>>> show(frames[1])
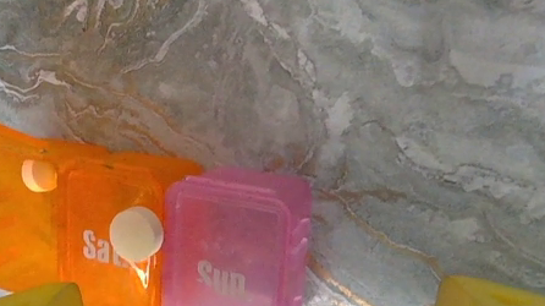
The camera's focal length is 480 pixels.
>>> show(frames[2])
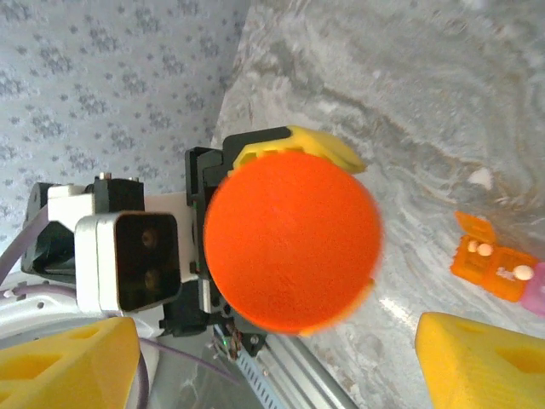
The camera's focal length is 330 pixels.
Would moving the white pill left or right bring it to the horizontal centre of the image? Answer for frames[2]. left
